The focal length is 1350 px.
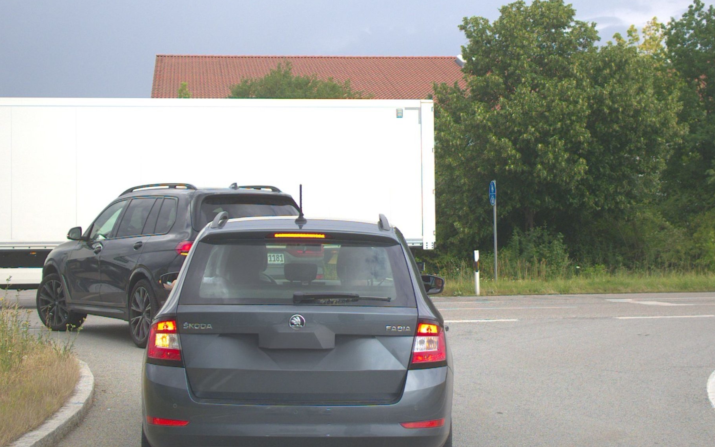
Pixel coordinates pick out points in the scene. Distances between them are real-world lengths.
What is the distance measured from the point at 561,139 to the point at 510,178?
6.75ft

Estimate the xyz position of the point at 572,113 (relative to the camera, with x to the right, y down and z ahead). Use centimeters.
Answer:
(592, -301, 3722)

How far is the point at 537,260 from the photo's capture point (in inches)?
1500

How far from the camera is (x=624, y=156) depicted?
1525 inches

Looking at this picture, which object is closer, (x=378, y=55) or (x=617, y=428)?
(x=617, y=428)

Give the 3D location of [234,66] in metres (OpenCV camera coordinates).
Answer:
(-5.81, -7.37, 64.06)

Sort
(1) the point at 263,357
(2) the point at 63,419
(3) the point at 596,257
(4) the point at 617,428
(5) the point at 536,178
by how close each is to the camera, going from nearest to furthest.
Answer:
(1) the point at 263,357 → (2) the point at 63,419 → (4) the point at 617,428 → (5) the point at 536,178 → (3) the point at 596,257

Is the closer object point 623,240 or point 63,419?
point 63,419

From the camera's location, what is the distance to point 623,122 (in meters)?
38.4

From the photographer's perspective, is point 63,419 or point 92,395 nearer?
point 63,419

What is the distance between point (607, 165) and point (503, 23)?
5.17 metres

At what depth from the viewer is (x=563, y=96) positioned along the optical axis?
123ft

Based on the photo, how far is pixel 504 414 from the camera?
10209 millimetres

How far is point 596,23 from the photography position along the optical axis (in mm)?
40402

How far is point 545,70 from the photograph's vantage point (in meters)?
39.9

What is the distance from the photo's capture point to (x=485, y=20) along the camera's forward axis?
39824mm

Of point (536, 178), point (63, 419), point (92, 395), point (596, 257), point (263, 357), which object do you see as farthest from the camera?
point (596, 257)

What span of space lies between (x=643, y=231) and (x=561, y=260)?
232 inches

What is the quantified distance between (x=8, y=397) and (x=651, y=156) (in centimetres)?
3111

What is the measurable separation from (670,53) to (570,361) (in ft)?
111

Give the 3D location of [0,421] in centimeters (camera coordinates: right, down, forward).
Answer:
(-219, 121, 830)

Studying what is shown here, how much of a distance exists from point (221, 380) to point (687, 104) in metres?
34.1

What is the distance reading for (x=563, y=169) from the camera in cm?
3759
